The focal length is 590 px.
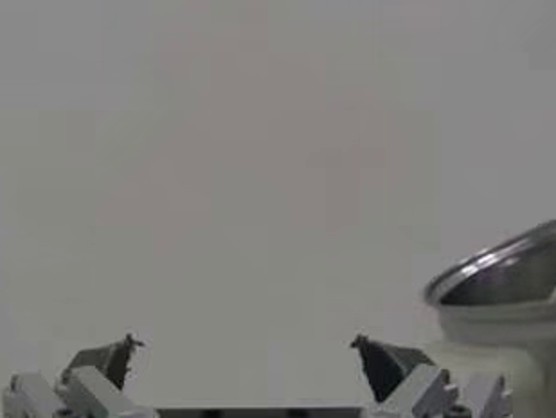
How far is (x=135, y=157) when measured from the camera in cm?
58.2

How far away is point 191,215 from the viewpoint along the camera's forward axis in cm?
58.9

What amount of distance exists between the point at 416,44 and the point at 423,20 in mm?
25

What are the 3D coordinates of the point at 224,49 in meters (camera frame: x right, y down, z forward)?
(-0.055, -0.160, 0.593)

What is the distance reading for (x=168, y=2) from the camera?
587mm

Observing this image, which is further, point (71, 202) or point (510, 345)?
point (71, 202)

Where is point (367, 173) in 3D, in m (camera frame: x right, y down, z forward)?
(0.089, -0.035, 0.612)

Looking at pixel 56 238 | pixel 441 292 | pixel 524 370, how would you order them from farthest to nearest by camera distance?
pixel 56 238, pixel 441 292, pixel 524 370

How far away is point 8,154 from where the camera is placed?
22.37 inches

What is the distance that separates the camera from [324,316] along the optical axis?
1.984 ft

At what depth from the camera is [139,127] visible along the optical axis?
582 mm

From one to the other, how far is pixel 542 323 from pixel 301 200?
342 mm

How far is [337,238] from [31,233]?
0.31 meters

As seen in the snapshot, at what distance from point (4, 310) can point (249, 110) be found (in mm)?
318

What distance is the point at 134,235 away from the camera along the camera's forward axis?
58.2 cm

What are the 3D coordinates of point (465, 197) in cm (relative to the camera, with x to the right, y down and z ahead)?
(18.8, -1.2, 62.7)

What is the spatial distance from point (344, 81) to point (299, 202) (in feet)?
0.43

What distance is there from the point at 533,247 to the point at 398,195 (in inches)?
6.83

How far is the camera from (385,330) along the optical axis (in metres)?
0.61

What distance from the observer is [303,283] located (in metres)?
0.60

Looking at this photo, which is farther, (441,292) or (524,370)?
(441,292)

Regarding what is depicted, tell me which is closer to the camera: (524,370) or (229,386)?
(524,370)

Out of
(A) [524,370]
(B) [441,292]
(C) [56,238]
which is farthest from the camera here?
(C) [56,238]
